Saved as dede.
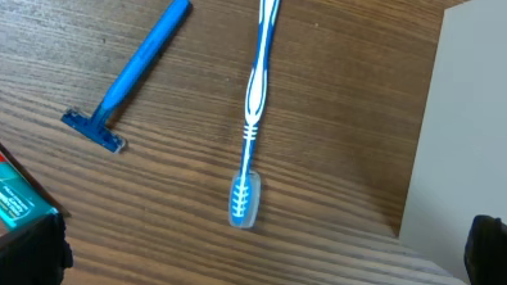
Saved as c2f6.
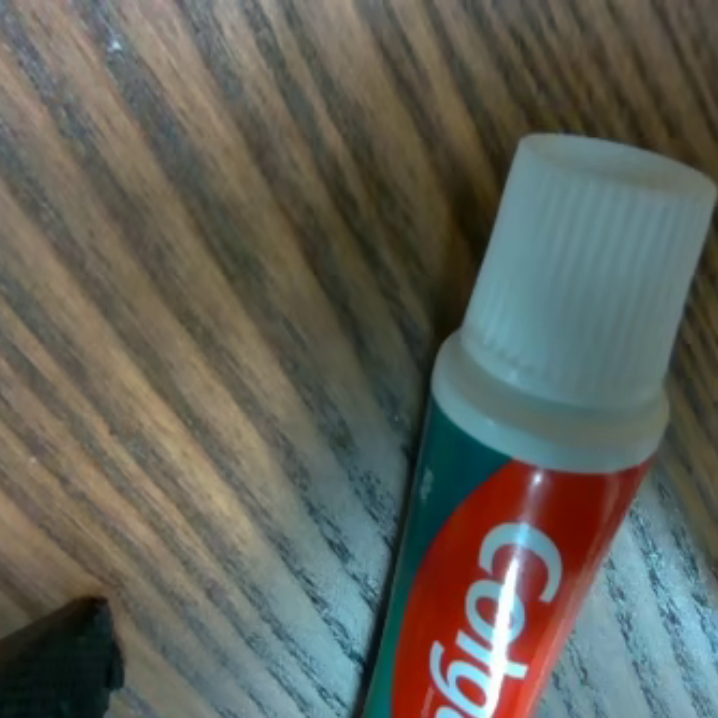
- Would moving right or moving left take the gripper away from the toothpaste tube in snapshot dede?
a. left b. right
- b
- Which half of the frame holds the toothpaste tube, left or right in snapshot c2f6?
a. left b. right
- b
